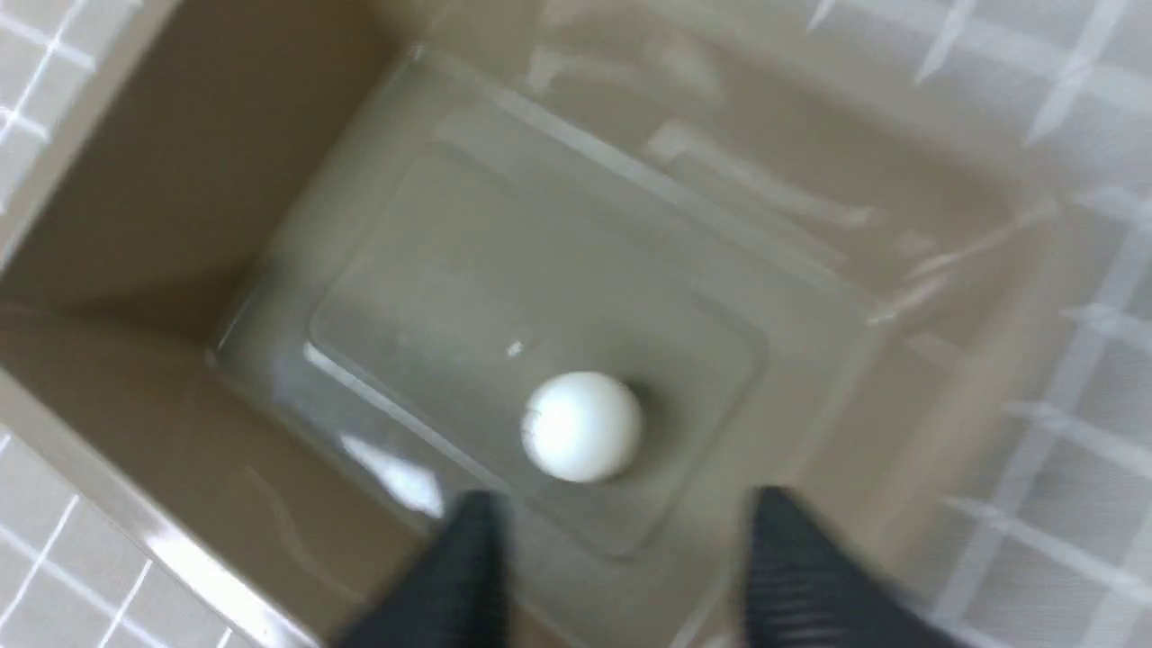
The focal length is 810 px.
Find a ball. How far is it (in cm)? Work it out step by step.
Location: (581, 426)
Opposite edges: (582, 371), (582, 482)
Size in pixels = 482 - 371 = 111 px
Physical size: about 4.2 cm
Depth = focal length * physical size / size in pixels = 810 * 4.2 / 111 = 30.6 cm
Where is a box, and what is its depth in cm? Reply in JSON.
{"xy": [190, 181], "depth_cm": 33.3}
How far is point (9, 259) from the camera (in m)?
0.29
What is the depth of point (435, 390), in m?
0.36
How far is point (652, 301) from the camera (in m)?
0.35
